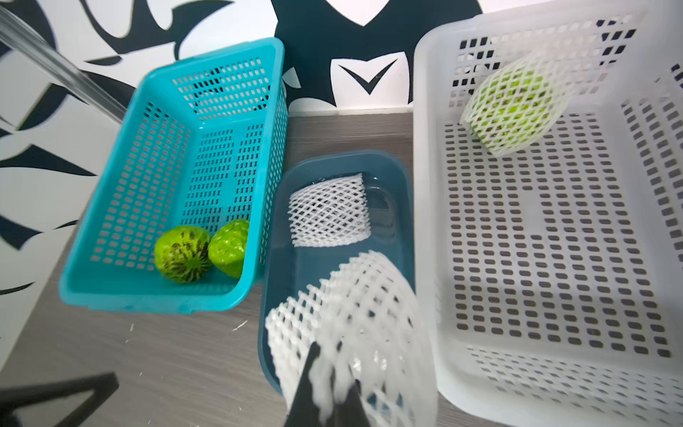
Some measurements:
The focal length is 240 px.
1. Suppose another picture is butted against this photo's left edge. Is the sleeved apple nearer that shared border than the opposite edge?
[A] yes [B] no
[B] no
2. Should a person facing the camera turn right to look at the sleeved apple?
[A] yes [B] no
[B] no
